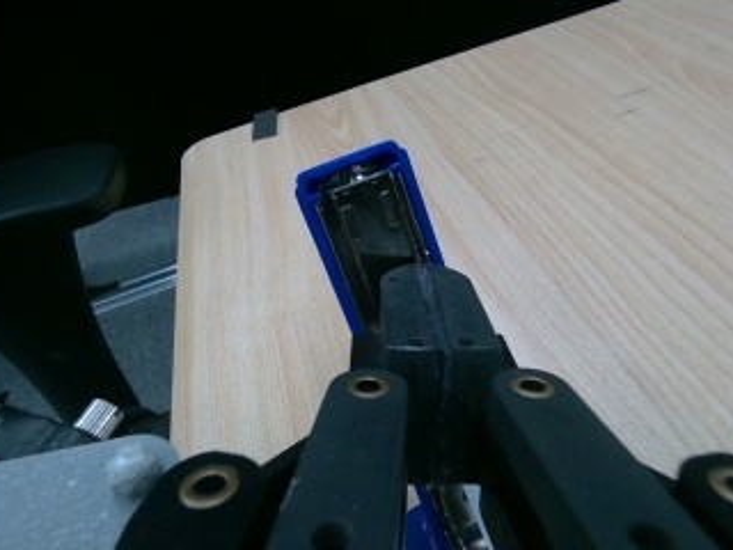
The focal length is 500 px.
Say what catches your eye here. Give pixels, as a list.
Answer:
- open blue cover (360, 186)

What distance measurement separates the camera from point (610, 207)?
25.2 centimetres

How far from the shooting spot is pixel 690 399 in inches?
6.81

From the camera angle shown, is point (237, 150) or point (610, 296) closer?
point (610, 296)

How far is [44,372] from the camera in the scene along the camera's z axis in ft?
1.30

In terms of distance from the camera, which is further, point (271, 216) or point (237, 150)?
point (237, 150)

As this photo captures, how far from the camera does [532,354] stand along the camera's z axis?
0.662ft

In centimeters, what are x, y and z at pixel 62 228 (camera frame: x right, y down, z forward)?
(-19.0, -3.0, 31.5)

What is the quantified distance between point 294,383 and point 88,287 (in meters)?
1.44

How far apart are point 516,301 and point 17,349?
0.37m

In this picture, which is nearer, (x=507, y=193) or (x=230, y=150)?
(x=507, y=193)

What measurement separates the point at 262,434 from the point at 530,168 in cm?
20.8

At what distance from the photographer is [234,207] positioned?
334 mm

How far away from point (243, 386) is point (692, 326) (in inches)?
7.45

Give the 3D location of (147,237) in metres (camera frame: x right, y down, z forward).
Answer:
(-0.677, -0.118, 1.559)

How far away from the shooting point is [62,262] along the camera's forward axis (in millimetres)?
356

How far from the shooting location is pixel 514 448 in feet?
0.20

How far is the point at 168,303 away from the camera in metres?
1.31
